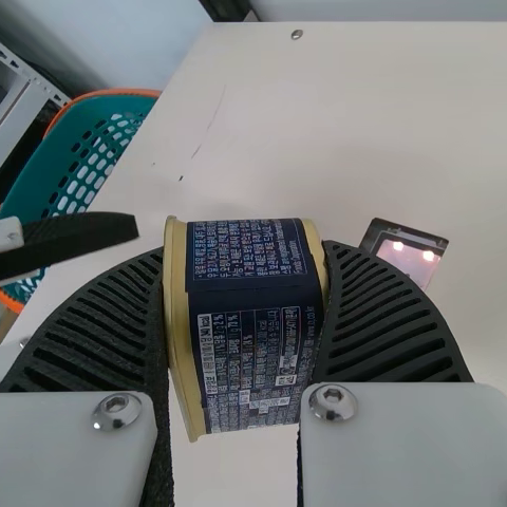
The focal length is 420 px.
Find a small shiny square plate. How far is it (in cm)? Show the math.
Location: (404, 255)
Edges: (367, 229), (436, 265)
Size in the image = √((436 - 367)² + (265 - 229)²) = 78 px
Physical size ≈ 6.1 cm
Depth = focal length · physical size / size in the image = 420 · 6.1 / 78 = 32.8 cm
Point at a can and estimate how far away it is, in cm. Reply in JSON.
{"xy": [252, 350], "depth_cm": 10.9}
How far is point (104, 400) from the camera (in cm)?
6.2
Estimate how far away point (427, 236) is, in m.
0.308
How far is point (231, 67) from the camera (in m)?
0.504
